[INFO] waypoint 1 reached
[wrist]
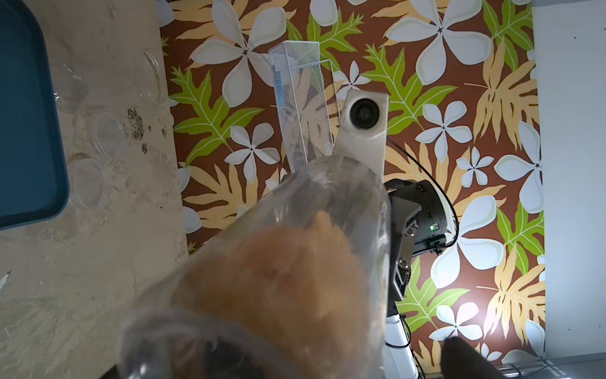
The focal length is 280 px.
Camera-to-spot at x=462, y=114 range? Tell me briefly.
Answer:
About 74 centimetres from the camera.
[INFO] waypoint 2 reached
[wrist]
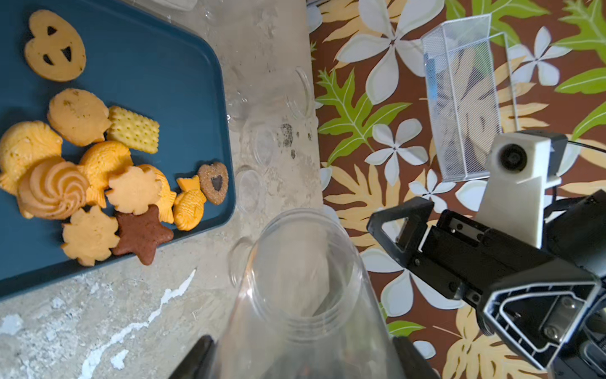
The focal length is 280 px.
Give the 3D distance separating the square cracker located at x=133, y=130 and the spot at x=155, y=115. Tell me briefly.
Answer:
Best guess: 4 centimetres.
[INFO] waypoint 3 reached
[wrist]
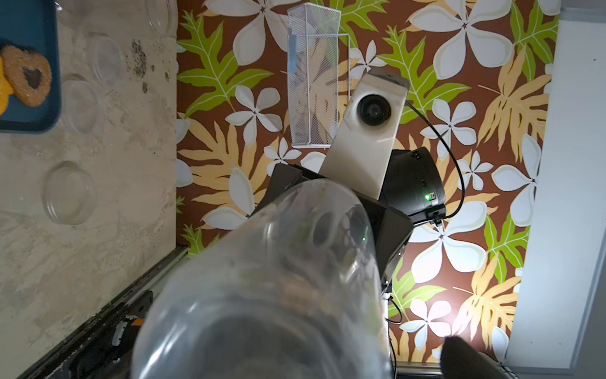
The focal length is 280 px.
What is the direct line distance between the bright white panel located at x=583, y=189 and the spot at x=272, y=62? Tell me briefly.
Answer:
Roughly 91 centimetres in a straight line.
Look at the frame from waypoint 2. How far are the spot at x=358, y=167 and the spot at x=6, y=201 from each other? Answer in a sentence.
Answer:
I'd say 65 centimetres.
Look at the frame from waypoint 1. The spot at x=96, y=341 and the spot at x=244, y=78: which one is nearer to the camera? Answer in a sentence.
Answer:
It's the spot at x=96, y=341.
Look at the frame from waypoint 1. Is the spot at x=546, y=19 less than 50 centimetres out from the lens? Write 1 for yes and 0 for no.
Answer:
0
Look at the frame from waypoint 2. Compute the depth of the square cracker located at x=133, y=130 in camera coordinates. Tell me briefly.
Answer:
Depth: 27 centimetres.
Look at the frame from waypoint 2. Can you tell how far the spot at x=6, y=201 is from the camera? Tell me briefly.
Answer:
Approximately 20 centimetres.
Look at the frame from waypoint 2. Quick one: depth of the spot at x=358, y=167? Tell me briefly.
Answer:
74 centimetres from the camera.
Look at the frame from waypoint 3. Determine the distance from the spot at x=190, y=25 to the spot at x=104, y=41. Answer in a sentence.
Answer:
I get 35 centimetres.
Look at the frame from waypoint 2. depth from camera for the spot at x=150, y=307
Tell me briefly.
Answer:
Roughly 29 centimetres.
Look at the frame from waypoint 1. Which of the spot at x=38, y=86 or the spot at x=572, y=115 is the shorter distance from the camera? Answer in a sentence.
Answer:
The spot at x=38, y=86 is the nearer one.
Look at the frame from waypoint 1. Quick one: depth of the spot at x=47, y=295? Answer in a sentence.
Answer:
The depth is 31 centimetres.
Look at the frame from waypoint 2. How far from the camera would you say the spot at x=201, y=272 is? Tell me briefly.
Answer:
Looks like 35 centimetres.
